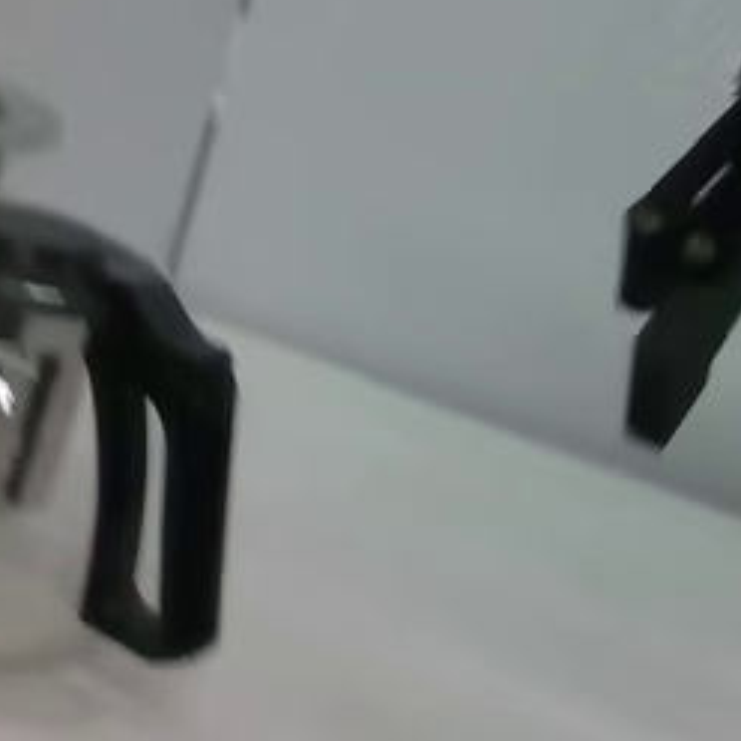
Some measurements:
Roughly how long would you say the black handle seen at [147, 357] is? No need to be exact.
11 cm.
